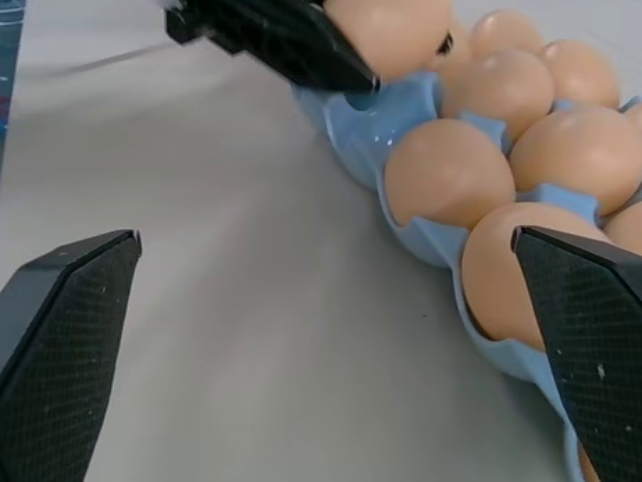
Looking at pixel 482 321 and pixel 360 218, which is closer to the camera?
pixel 482 321

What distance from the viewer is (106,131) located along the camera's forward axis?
0.819ft

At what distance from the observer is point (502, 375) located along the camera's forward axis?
0.171m

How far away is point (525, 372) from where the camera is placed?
0.485 feet

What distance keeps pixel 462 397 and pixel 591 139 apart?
3.74 inches

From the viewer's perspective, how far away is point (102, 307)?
8.4cm

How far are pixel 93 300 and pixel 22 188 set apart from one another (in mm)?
164

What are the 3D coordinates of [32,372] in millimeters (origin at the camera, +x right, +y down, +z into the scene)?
(-33, 15, 62)

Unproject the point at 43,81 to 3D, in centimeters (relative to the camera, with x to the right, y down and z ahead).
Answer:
(-14.5, -8.3, 27.6)

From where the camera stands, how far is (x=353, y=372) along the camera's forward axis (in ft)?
0.547

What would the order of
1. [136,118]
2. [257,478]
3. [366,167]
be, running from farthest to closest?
[136,118], [366,167], [257,478]

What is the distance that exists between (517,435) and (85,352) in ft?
0.403

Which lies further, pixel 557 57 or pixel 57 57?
pixel 57 57

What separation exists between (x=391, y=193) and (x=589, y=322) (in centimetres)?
10.8

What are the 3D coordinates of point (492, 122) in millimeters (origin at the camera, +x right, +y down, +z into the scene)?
(64, -44, 206)

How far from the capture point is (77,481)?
7.4 centimetres

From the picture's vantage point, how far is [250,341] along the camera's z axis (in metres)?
0.172

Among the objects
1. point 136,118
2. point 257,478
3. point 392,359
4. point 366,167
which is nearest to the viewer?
point 257,478

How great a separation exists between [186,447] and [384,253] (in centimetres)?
9.8

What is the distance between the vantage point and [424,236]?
0.172 metres

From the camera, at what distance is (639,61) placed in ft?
1.221

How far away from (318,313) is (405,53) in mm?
102

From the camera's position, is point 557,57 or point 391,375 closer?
point 391,375
